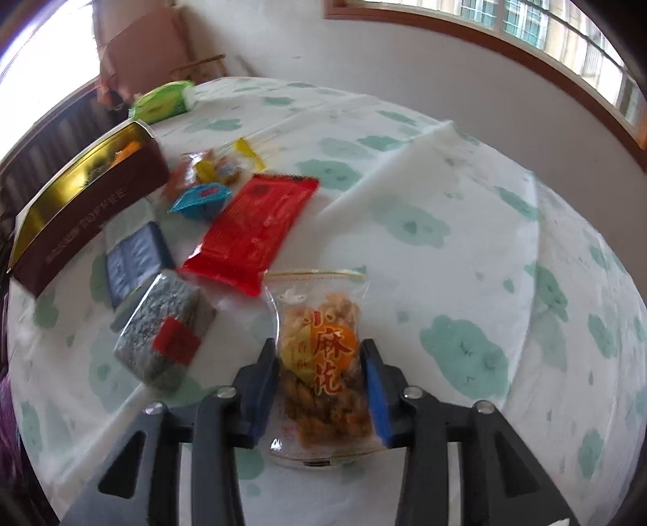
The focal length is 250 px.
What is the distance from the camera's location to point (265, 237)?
152mm

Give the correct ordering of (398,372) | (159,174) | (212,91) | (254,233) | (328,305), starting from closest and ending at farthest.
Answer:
(398,372) < (328,305) < (254,233) < (159,174) < (212,91)

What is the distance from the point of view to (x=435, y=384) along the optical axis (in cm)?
11.6

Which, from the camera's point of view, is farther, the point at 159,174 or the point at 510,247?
the point at 159,174

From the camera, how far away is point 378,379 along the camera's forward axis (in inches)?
3.33

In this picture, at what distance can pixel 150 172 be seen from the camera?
19.2 centimetres

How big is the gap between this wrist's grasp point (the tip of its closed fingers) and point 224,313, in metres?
0.060

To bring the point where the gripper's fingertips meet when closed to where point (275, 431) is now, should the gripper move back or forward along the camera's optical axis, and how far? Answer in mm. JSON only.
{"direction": "back", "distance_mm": 31}

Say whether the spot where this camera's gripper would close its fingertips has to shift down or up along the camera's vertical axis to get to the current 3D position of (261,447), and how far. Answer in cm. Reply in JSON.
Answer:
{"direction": "down", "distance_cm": 4.6}

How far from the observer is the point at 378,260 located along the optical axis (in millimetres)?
160

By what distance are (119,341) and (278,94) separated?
1.509 ft

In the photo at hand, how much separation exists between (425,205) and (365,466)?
0.194 m

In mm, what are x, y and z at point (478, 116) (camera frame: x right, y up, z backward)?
(617, 632, -657)

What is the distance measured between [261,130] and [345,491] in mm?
353

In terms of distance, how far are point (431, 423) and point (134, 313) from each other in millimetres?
146

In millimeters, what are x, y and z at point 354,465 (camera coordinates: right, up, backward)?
(18, -91, -96)

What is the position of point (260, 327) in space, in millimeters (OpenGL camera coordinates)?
(-33, -27, -135)

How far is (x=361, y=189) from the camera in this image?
18.7 centimetres

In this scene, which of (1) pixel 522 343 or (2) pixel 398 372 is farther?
(1) pixel 522 343

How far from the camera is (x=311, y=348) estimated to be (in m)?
0.103

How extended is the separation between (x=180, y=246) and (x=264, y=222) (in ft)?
0.233

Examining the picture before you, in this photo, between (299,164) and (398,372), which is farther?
(299,164)

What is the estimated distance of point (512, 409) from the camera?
0.102 meters

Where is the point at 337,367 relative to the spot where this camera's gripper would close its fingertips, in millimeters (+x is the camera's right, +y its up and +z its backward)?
(7, 0, 30)

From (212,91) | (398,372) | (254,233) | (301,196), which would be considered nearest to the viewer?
(398,372)

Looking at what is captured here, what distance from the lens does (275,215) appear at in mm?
162

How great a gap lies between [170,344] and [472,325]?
0.172 metres
